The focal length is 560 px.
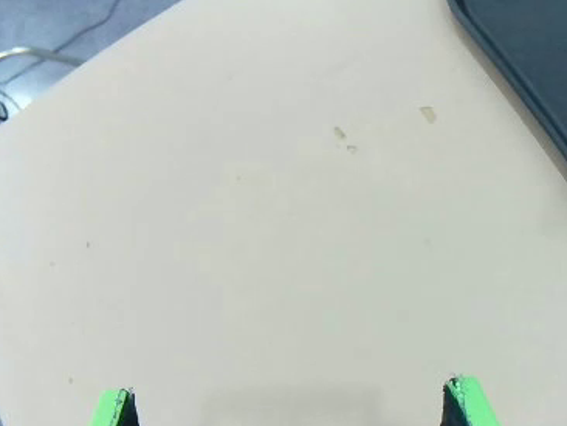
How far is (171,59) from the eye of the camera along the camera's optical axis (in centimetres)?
39.7

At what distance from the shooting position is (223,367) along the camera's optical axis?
32.9 centimetres

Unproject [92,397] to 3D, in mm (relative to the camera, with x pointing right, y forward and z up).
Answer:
(-128, 344, -120)

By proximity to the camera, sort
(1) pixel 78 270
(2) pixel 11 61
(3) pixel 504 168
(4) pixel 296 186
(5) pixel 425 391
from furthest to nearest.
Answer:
(2) pixel 11 61 > (1) pixel 78 270 > (4) pixel 296 186 > (3) pixel 504 168 > (5) pixel 425 391

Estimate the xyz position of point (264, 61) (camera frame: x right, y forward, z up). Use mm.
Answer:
(-14, 377, 104)

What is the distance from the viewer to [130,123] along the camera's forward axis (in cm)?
39.1

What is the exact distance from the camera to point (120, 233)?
1.214ft

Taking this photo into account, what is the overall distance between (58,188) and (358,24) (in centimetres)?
24.4

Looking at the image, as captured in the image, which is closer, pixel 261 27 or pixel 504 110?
pixel 504 110

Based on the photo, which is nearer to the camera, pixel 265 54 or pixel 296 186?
pixel 296 186

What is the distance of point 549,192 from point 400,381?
0.468 feet

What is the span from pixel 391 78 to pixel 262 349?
0.619ft

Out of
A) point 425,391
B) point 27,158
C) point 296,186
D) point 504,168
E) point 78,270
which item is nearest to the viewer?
point 425,391

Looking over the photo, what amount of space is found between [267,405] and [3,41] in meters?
1.763

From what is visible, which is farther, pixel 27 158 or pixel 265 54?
pixel 27 158

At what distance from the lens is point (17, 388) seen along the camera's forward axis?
35.9 centimetres

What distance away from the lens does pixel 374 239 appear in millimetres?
328

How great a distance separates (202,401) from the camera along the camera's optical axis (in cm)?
32.7

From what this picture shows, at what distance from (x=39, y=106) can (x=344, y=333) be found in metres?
0.296

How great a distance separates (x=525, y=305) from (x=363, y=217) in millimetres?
109

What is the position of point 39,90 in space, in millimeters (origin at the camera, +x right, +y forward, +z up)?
(-738, 1566, 373)

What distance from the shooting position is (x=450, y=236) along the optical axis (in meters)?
0.317

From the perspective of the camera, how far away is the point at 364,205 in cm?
33.4
